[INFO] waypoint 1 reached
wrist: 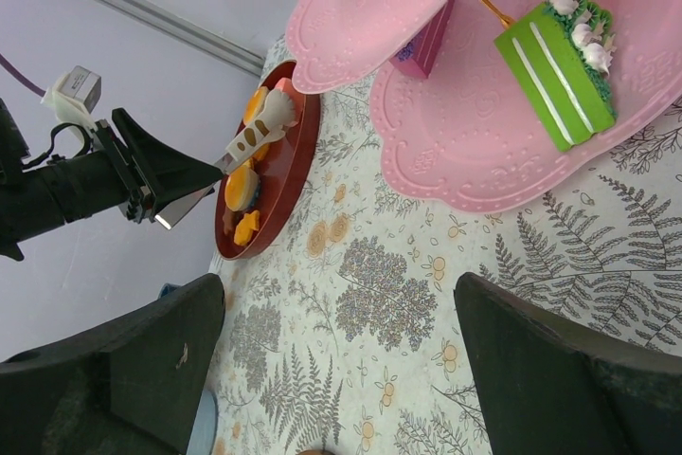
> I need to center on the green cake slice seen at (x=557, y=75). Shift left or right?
right
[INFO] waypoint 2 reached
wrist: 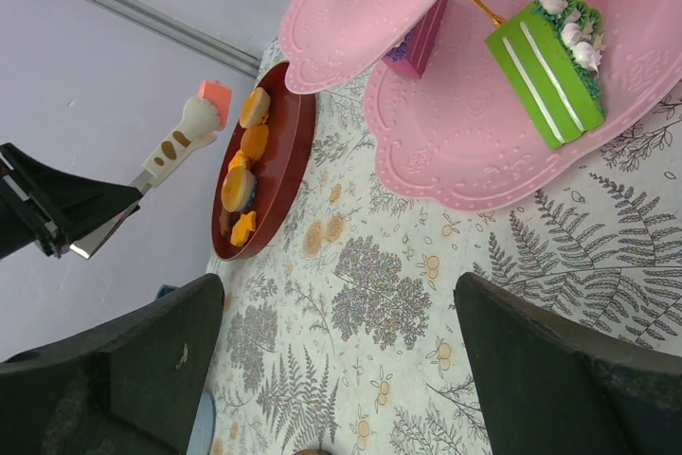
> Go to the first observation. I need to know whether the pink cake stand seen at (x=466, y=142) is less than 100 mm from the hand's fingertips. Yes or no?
no
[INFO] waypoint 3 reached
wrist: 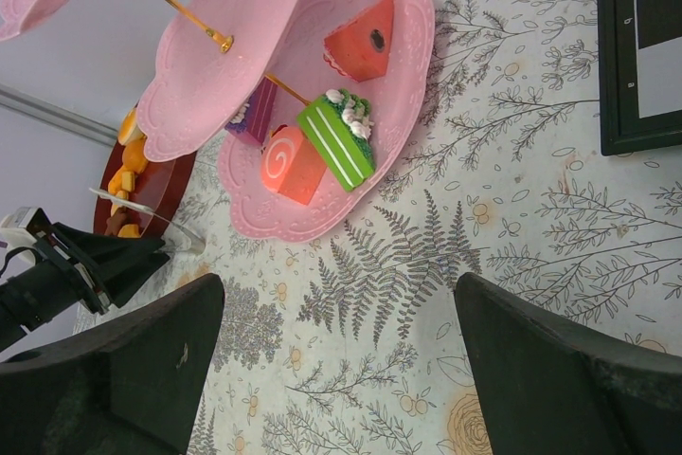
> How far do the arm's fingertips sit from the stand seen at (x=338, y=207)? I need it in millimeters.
170 mm
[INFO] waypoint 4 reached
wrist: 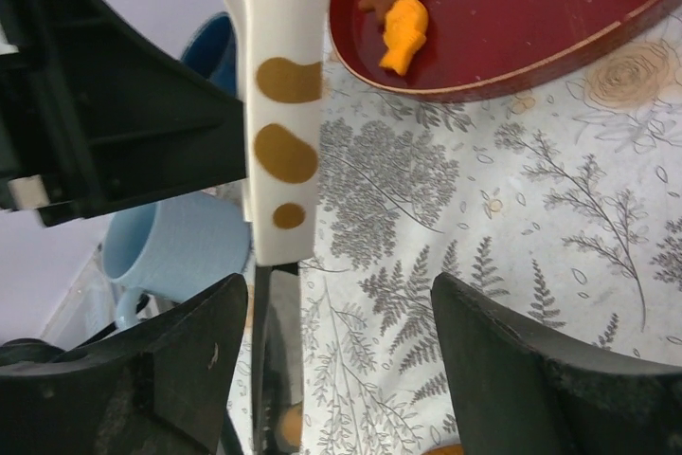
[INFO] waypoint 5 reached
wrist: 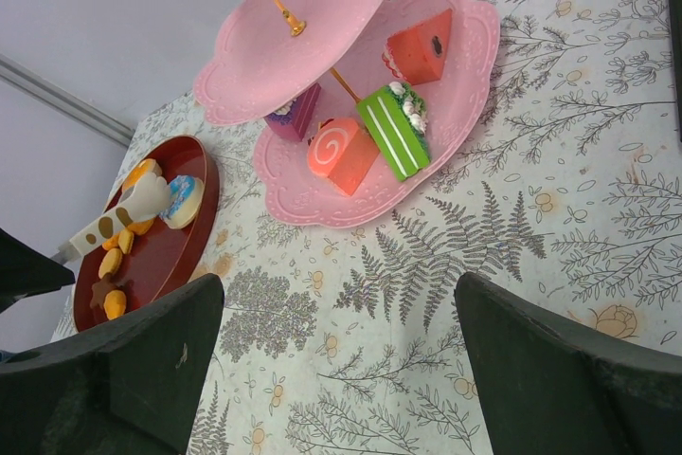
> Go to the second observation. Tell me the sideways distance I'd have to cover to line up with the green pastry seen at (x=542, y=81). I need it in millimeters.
103 mm right
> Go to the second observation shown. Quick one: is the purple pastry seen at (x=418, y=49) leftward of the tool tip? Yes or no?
no
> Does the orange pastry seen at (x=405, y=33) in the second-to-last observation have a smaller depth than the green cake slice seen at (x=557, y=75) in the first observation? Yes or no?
no
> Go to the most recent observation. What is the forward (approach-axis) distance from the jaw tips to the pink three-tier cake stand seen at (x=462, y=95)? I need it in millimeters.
207 mm
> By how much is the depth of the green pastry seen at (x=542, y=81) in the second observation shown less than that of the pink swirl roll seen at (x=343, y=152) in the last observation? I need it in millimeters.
125 mm
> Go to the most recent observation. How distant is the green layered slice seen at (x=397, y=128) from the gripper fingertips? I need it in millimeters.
193 mm
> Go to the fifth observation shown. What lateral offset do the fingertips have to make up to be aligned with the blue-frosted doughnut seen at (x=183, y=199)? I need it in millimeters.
184 mm left
